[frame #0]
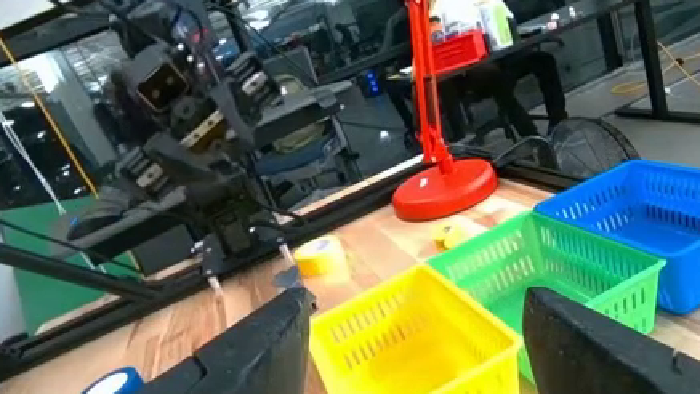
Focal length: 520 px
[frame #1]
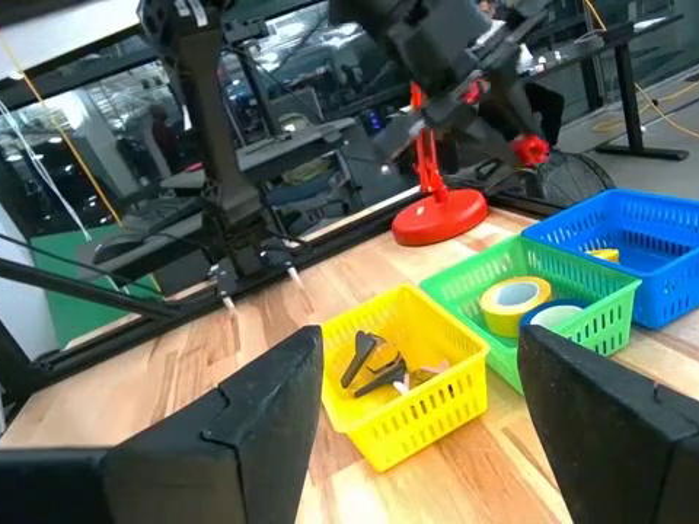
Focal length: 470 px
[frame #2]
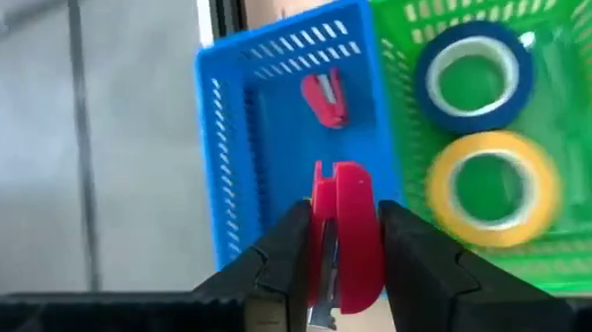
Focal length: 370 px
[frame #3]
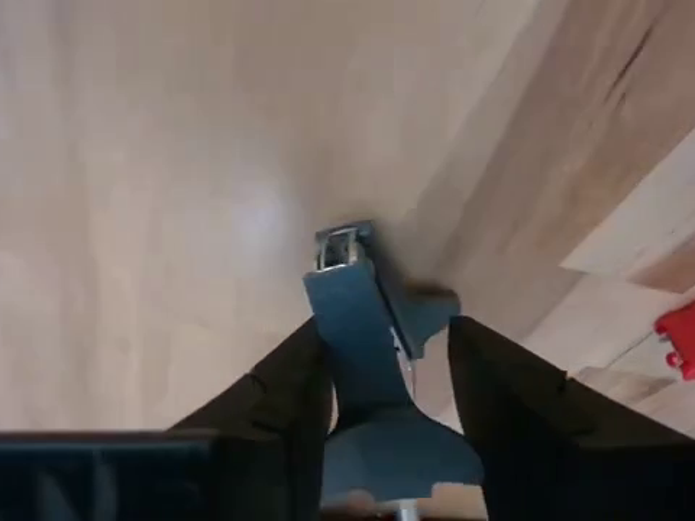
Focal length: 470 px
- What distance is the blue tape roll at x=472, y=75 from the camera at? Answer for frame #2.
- I'd estimate 0.21 metres.
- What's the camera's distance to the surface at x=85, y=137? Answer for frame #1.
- It's 3.54 metres away.
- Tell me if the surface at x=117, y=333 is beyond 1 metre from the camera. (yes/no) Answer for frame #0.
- No
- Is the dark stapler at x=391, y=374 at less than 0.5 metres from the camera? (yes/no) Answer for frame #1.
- Yes
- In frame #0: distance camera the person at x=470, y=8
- The depth is 2.29 metres.
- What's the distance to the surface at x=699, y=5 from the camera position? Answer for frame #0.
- 3.65 metres or so.
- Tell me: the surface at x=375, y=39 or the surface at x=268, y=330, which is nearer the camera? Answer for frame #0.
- Should be the surface at x=268, y=330.
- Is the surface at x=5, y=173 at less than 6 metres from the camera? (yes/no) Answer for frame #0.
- Yes
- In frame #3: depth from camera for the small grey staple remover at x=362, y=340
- The small grey staple remover at x=362, y=340 sits about 0.09 metres away.
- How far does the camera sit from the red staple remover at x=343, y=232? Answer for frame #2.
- It's 0.09 metres away.
